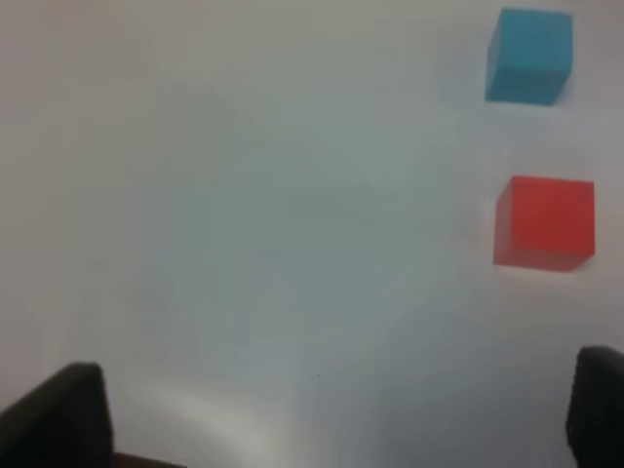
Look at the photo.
How far forward must the end effector still travel before its fingertips come level with the loose red cube located at (x=544, y=221)? Use inches. Just the number.
7.1
In this wrist-cam shot, is the loose red cube located at (x=544, y=221) right of the fingers?
yes
